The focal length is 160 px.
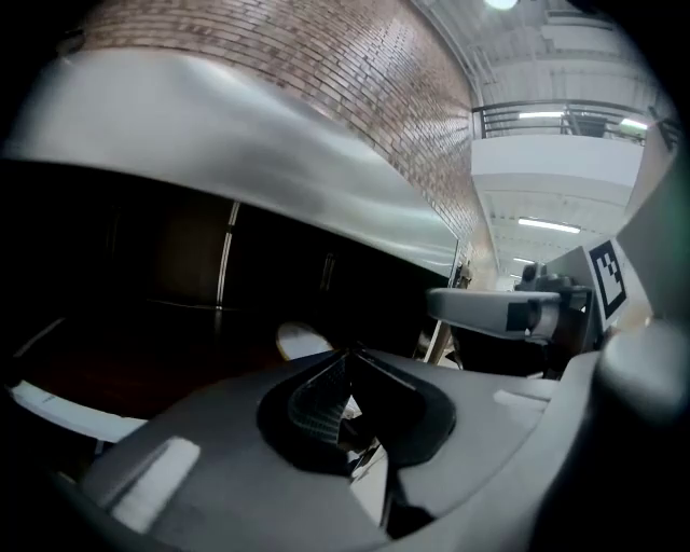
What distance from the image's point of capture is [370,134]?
2.263ft

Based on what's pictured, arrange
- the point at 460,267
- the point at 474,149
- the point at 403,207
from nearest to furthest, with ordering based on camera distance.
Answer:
the point at 403,207 → the point at 460,267 → the point at 474,149

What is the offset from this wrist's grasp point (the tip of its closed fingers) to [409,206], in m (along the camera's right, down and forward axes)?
(0.059, -0.124, 0.051)

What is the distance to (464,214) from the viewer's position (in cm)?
170.0

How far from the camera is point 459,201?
1550 millimetres

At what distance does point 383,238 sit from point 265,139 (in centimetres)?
11.9

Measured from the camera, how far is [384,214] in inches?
5.55

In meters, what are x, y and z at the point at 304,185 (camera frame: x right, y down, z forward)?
(-0.026, -0.054, 0.094)

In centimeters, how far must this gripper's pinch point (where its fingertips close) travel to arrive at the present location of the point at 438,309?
6.3

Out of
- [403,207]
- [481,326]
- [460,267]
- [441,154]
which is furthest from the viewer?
[441,154]

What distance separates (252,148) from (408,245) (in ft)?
0.54

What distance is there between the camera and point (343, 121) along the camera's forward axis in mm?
589

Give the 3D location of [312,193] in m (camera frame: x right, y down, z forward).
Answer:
(-0.022, -0.051, 0.098)

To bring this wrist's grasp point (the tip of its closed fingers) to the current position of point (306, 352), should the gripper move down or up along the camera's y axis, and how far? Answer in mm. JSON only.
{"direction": "down", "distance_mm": 108}

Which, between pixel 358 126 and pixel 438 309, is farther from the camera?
pixel 358 126

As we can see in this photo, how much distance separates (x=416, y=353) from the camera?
31.9 cm

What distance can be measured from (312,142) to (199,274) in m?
0.49

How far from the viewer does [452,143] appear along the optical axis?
4.141 ft

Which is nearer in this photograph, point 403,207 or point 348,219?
point 348,219

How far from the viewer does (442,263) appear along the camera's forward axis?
25.4 centimetres

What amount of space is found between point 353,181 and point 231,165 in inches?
3.22

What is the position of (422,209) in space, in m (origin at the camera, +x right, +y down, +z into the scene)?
(0.091, -0.076, 0.179)

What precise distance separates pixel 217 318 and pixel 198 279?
0.12m

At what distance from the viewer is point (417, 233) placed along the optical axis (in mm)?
183

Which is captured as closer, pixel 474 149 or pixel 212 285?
pixel 212 285

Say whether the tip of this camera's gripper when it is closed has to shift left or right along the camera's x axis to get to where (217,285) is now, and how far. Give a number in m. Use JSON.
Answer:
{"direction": "left", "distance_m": 0.385}

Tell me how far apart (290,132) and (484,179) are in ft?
9.74
